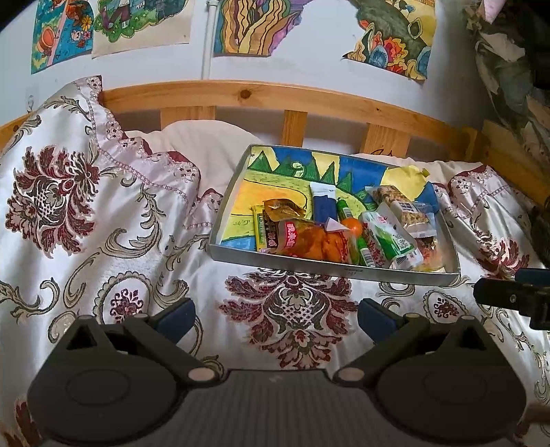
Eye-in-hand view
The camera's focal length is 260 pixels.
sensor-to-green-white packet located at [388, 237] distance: 316mm
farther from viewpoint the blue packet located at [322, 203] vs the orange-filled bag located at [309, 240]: the blue packet
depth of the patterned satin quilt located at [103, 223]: 284mm
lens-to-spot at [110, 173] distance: 330mm
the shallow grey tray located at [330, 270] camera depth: 317mm
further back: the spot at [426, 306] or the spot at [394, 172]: the spot at [394, 172]
